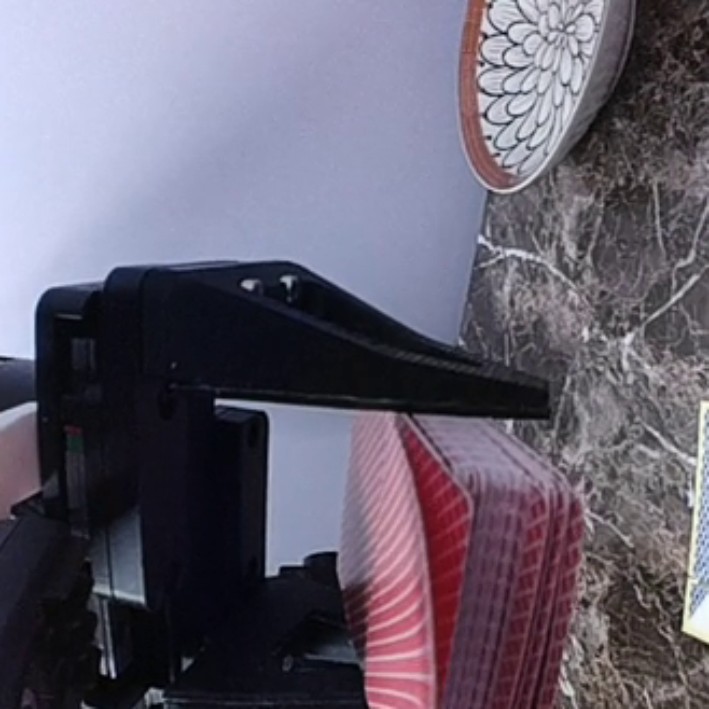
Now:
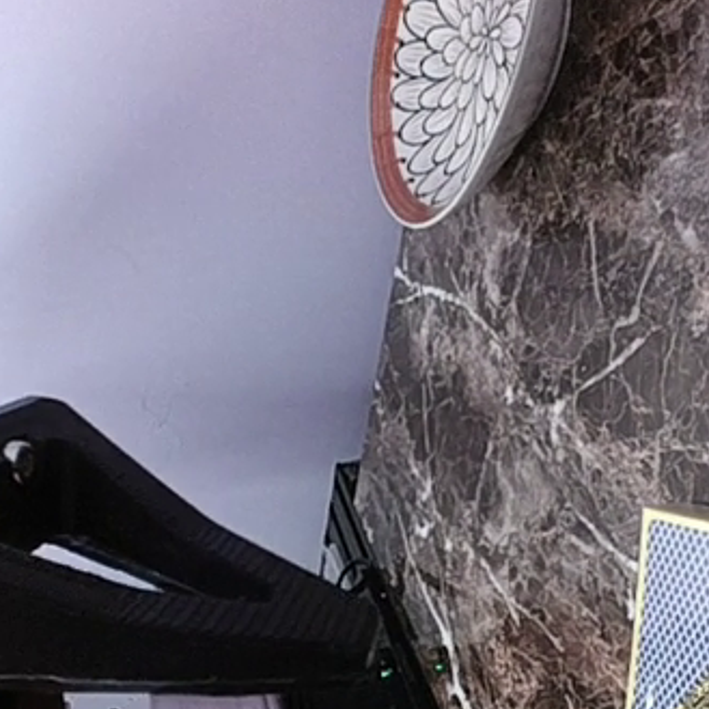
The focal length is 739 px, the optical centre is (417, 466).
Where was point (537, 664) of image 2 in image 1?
[610, 563]
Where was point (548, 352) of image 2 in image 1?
[619, 294]
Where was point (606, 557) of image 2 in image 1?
[670, 457]
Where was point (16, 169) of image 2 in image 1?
[135, 140]
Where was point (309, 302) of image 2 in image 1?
[398, 267]
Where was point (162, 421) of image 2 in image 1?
hidden
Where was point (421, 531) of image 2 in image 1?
hidden
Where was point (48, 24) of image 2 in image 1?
[166, 12]
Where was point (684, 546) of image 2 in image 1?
out of view
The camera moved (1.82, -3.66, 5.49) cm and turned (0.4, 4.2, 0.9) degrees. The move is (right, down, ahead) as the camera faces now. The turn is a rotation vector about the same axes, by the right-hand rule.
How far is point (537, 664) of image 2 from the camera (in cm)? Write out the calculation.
Match in image 1: (610, 563)
Lens distortion: small
Without the rotation = (610, 563) rotated by (-0.4, -4.2, -0.9) degrees = (555, 564)
Shift in y = 564 − 664 = -100 px
Pixels from centre = 564 − 466 = 98 px
Depth = (focal length × move down − pixels from centre × move ahead) ÷ shift = (739 × (-3.66) − 98 × 5.49) ÷ (-100) = (-2704.74 − 538.02) ÷ (-100) = -3242.76 ÷ (-100) = 32.4 cm
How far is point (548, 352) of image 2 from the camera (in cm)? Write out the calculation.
Match in image 1: (619, 294)
Lens distortion: too large to triangulate
Estimated depth ≈ 30.5 cm
